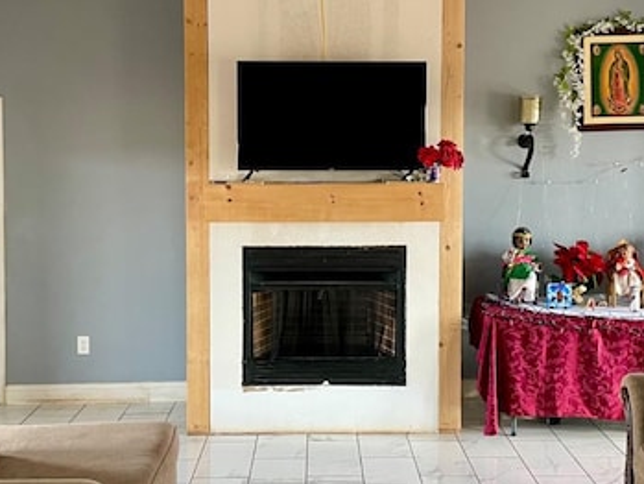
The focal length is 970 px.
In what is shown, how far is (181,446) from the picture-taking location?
5358 millimetres

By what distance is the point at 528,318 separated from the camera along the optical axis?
17.8 ft

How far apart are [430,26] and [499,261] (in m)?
1.66

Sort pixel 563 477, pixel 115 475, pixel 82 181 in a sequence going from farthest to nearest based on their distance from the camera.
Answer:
1. pixel 82 181
2. pixel 563 477
3. pixel 115 475

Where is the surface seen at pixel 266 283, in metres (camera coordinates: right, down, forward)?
(-0.31, 0.23, 5.54)

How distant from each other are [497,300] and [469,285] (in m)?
0.44

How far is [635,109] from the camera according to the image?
6.08 m

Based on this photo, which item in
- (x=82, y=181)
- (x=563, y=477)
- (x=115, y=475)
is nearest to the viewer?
(x=115, y=475)

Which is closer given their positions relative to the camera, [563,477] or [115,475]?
[115,475]

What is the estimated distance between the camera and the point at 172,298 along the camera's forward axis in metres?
6.27

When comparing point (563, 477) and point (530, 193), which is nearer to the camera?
point (563, 477)

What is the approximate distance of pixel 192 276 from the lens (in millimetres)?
5520

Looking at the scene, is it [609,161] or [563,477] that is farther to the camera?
[609,161]

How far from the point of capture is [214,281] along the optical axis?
5.53 meters

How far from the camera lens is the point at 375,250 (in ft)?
18.2

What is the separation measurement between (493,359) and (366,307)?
30.6 inches

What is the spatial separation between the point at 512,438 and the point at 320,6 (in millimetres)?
2644

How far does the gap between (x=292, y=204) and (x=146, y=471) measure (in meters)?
2.25

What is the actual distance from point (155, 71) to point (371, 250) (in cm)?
183

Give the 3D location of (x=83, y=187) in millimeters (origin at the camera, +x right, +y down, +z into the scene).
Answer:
(-1509, -347, 6179)

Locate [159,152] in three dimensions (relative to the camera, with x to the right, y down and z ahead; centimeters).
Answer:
(-103, -57, 617)

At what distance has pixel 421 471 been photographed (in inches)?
194

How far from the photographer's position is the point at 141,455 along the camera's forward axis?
145 inches
